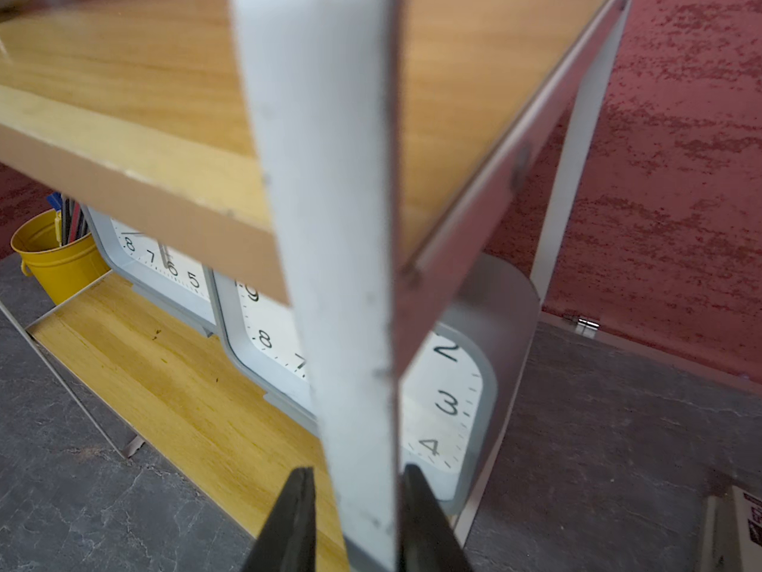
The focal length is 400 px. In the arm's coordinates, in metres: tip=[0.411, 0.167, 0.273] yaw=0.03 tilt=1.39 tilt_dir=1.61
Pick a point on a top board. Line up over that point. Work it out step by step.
Top board: at (156, 65)
Going straight down, the gripper lands: below the image
Offset right in the image ≈ -0.043 m
Offset up in the image ≈ 0.059 m
Image right, in the arm's axes = (cos(yaw), sin(yaw)) = (cos(0.03), sin(0.03)) = (1.000, 0.030)
Image up, in the arm's axes = (-sin(yaw), cos(yaw)) = (-0.030, 1.000)
Move = offset right · image right + offset up · image up = -0.043 · (1.000, 0.030) + 0.059 · (-0.030, 1.000) = (-0.045, 0.058) m
Goal = tip + move = (0.411, 0.167) + (-0.045, 0.058) = (0.366, 0.225) m
Length of the move = √((-0.045)² + 0.058²) = 0.073 m
Lined up before the move (within 0.02 m)? 0.073 ≥ 0.02, so no
